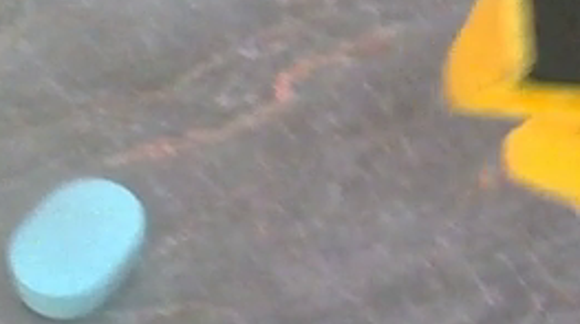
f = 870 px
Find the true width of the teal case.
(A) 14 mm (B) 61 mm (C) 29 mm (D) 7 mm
B
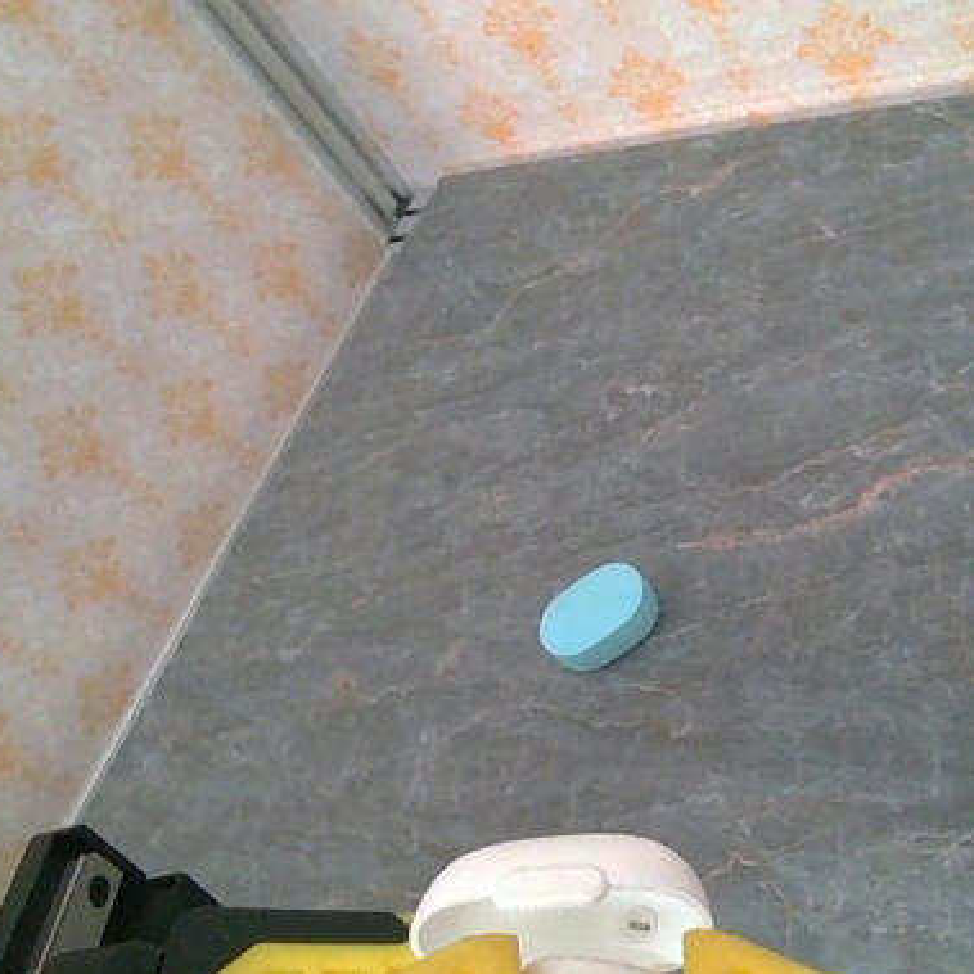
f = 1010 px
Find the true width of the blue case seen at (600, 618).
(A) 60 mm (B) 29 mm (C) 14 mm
A
